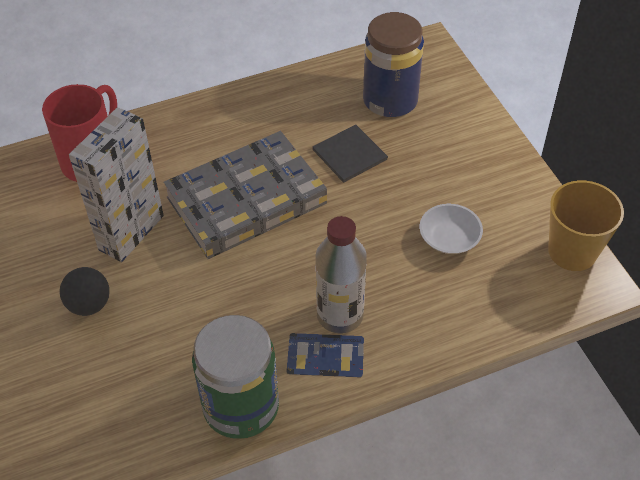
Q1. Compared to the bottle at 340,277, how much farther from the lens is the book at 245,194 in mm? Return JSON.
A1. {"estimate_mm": 179}

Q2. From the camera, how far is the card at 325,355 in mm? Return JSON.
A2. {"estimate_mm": 1112}

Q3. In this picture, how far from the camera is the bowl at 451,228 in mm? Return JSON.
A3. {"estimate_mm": 1219}

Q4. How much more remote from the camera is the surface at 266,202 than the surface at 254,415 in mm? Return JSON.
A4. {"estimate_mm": 201}

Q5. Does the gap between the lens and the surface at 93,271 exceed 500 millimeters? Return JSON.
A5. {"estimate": true}

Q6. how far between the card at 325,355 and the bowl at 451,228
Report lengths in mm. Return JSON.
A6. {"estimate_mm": 240}

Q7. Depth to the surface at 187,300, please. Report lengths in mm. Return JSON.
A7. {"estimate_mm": 1161}

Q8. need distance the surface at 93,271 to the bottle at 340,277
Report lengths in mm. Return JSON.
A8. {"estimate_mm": 295}

